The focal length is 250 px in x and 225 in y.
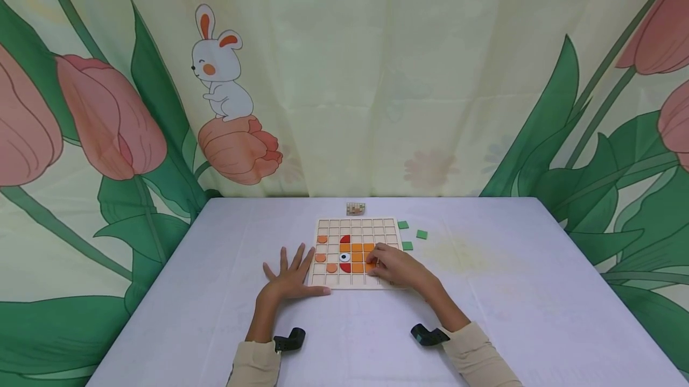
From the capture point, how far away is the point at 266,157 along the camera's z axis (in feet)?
2.370

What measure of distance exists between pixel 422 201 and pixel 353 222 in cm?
22.9

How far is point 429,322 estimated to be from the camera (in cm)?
48.4

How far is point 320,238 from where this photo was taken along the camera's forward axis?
65.4 centimetres

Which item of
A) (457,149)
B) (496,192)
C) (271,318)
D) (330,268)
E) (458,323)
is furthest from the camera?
(496,192)

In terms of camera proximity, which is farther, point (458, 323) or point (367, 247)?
point (367, 247)

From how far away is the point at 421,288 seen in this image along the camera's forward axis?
46.9 centimetres

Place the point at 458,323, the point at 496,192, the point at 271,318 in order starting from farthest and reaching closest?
the point at 496,192 → the point at 271,318 → the point at 458,323

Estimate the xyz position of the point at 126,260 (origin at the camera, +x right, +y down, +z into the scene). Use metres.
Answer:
(-0.457, 0.158, 0.536)

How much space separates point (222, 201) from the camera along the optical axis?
0.808 m

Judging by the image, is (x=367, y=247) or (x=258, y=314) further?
(x=367, y=247)

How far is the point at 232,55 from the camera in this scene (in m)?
0.527

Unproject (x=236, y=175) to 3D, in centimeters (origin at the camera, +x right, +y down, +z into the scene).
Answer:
(-31.2, -5.9, 74.9)

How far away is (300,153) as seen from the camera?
0.660 meters

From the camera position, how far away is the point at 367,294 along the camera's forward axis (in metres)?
0.538

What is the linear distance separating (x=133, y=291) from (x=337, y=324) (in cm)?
44.5

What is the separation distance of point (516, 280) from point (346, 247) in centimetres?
37.9

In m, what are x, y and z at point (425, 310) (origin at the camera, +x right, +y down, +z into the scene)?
(0.169, 0.259, 0.504)

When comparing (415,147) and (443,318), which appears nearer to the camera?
(443,318)

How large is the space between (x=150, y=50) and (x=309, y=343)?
2.505 feet

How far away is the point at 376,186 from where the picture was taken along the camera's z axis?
0.760 m

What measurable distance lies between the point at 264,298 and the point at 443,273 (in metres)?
0.388

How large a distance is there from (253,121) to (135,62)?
0.268 m
